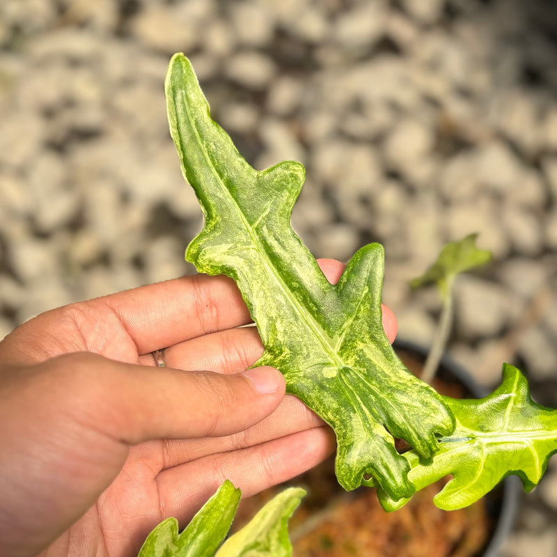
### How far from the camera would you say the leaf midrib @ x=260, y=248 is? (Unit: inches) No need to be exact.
The camera is 11 in from the leaf midrib @ x=260, y=248.

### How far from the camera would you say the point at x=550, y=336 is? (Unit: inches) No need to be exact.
The camera is 16 in from the point at x=550, y=336.

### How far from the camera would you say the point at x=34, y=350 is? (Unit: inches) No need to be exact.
The camera is 11 in from the point at x=34, y=350.

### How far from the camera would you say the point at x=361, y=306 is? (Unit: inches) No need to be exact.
The camera is 11 in from the point at x=361, y=306.

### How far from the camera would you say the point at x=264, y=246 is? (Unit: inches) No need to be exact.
The camera is 11 in from the point at x=264, y=246.

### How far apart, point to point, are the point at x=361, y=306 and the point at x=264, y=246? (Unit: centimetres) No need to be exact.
My estimate is 3 cm.

